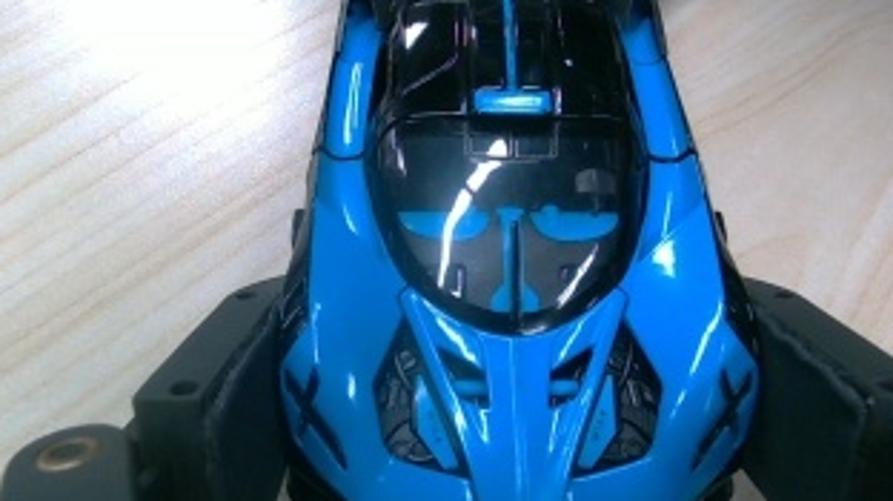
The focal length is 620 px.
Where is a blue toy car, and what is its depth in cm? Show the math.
Location: (519, 370)
Opposite edges: (293, 267), (734, 267)
Apparent size = 734 − 293 = 441 px
True size ≈ 5.9 cm
Distance = focal length × true size / apparent size = 620 × 5.9 / 441 = 8.3 cm
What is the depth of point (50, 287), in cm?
11.8
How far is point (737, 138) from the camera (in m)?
0.137
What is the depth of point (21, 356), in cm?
11.1
